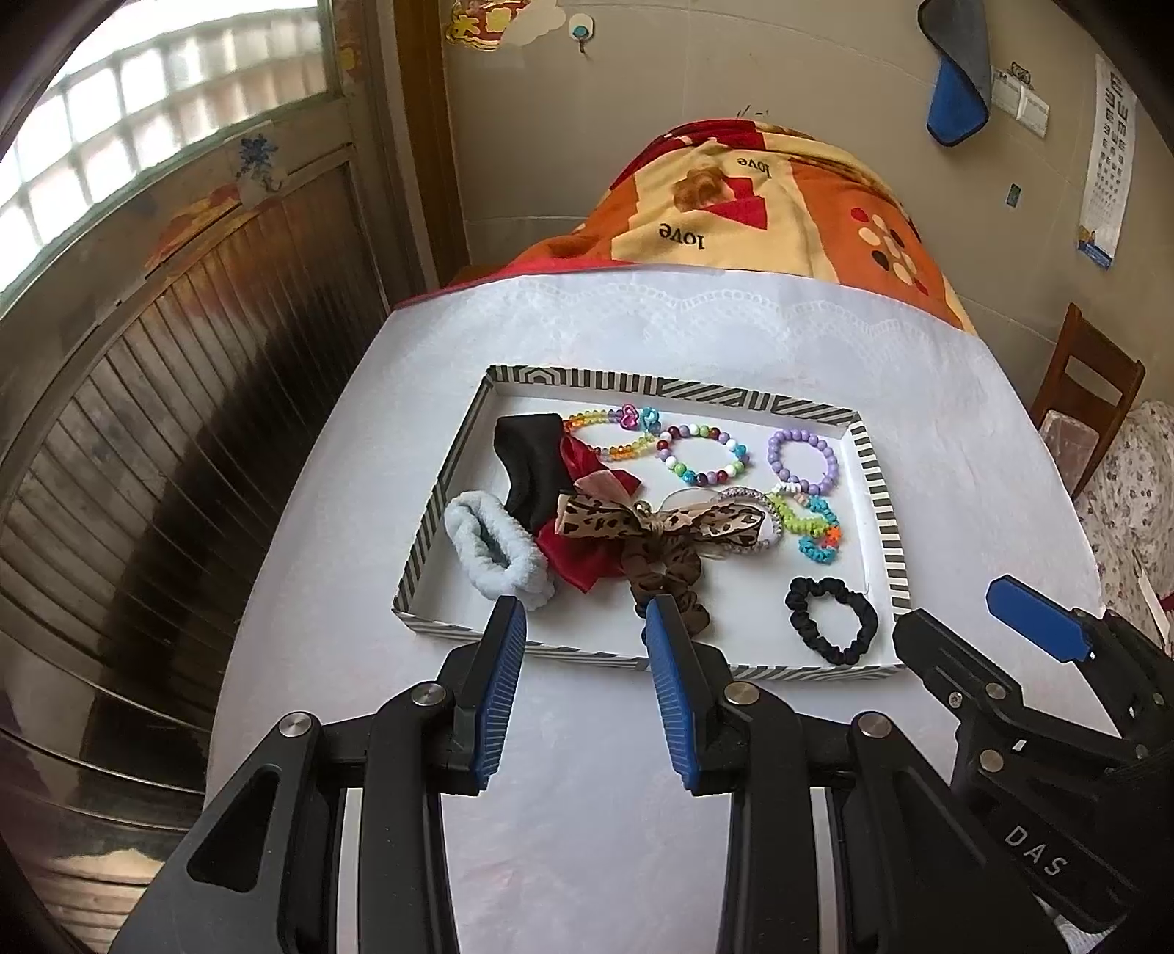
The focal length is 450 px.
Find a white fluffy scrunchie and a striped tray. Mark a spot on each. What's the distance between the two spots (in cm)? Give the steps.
White fluffy scrunchie: pixel (503, 561), depth ≈ 26.4 cm
Striped tray: pixel (679, 398), depth ≈ 37.3 cm
Difference across the image ≈ 17.6 cm
Depth difference = 37.3 - 26.4 = 10.9 cm
Total distance = sqrt(difference across the image^2 + depth difference^2) = sqrt(17.6^2 + 10.9^2) = 20.7 cm
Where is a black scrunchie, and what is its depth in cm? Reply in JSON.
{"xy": [805, 588], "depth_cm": 27.2}
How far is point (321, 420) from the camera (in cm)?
50.3
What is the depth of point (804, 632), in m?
0.260
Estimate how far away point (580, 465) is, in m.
0.304
